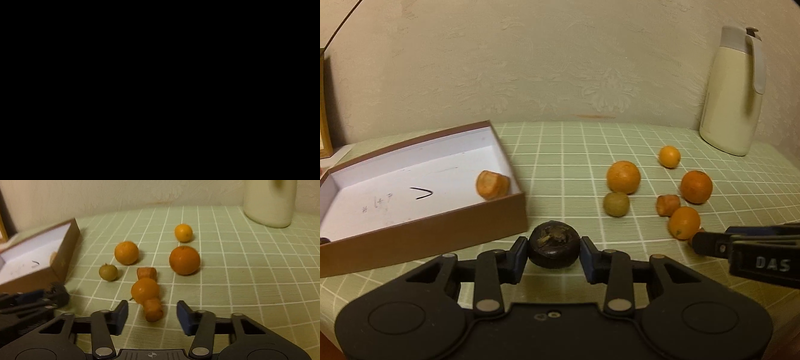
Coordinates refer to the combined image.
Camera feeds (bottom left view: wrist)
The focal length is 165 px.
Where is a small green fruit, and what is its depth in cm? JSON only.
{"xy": [108, 272], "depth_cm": 23.2}
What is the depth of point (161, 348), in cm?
15.3
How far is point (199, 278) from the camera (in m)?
0.22
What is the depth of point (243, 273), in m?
0.21
